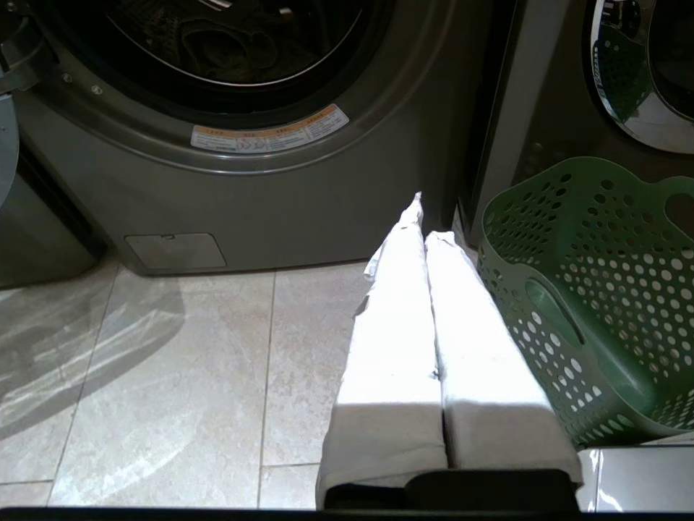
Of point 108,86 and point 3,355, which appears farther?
point 3,355

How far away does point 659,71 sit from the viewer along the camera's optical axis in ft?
1.960

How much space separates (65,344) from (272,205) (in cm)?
48.3

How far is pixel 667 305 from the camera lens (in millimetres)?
699

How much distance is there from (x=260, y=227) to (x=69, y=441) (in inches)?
18.80

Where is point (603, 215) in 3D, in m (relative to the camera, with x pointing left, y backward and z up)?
(-0.424, -0.748, 0.074)

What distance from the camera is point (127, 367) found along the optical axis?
0.880 metres

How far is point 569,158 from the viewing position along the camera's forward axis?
0.738 meters

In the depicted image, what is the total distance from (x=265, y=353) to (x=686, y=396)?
69.6cm

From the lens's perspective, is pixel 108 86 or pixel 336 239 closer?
pixel 108 86

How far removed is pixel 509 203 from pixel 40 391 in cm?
86.6

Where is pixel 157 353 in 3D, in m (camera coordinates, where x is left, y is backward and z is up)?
(0.349, -0.892, -0.172)

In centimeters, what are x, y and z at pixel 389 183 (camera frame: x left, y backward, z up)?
(-7.2, -79.6, 13.0)

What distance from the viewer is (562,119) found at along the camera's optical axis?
26.75 inches

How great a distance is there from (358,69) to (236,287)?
0.506 m

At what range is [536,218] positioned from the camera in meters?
0.779

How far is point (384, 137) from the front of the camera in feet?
2.354

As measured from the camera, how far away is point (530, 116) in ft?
2.243

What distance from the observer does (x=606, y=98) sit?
629mm

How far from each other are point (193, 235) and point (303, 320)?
0.256 m

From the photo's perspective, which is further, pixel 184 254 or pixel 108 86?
pixel 184 254
